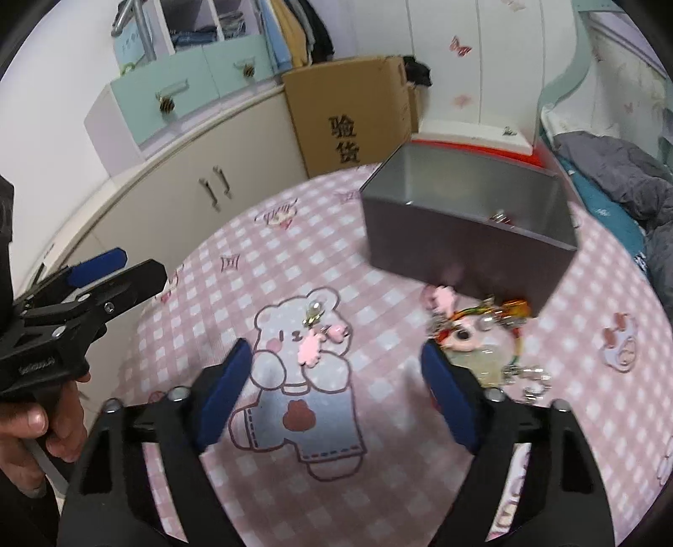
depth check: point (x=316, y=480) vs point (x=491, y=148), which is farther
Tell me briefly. I think point (x=491, y=148).
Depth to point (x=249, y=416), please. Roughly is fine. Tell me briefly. Close to 14 centimetres.
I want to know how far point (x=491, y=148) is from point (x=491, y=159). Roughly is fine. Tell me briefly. Approximately 121 centimetres.
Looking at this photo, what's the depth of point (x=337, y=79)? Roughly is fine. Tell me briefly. That's 74 centimetres.
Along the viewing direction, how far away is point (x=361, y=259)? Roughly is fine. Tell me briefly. Its depth is about 21 centimetres.
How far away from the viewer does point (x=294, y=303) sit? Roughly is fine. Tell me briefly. 20 centimetres, roughly.
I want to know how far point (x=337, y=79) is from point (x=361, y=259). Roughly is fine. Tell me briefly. Just about 87 centimetres.
